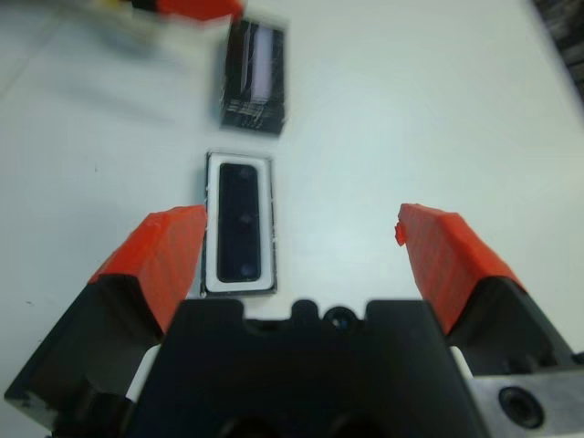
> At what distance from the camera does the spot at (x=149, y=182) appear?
Approximately 20.2 centimeters.
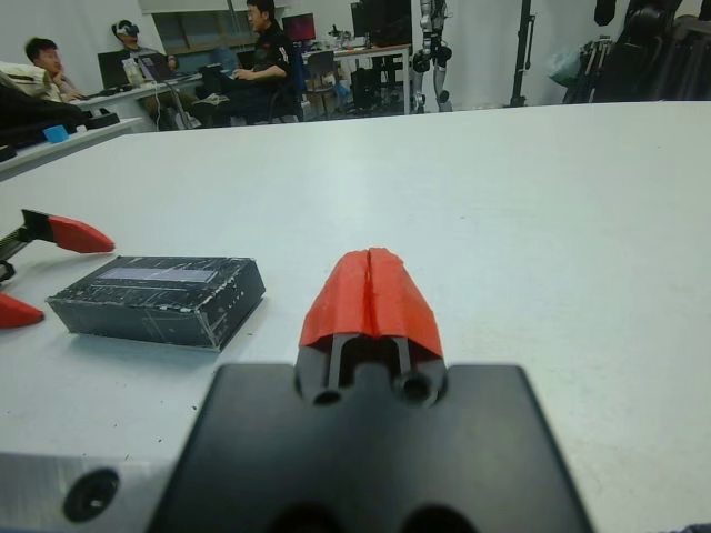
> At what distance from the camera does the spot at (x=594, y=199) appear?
Approximately 27.1 centimeters.
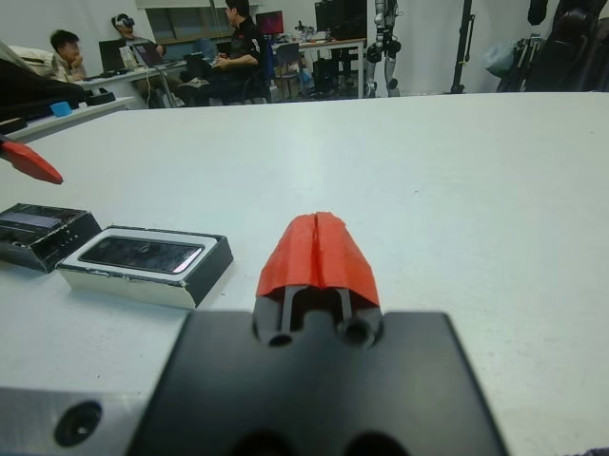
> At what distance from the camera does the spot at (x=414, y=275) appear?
Approximately 17.4 centimeters.
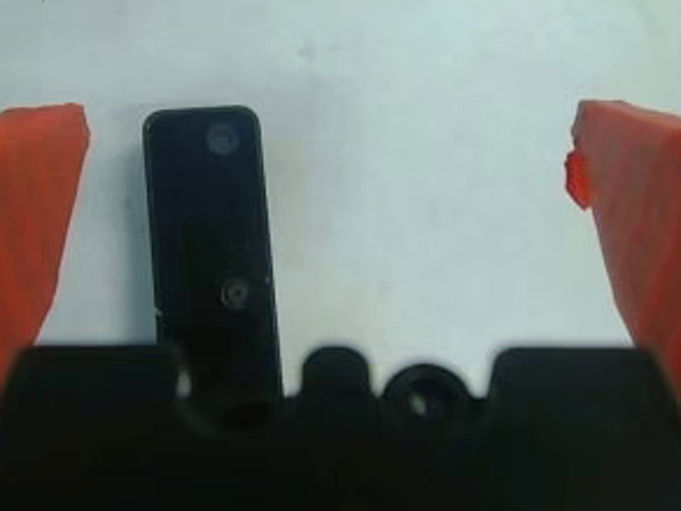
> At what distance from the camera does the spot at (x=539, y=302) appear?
Approximately 19.3 centimeters.
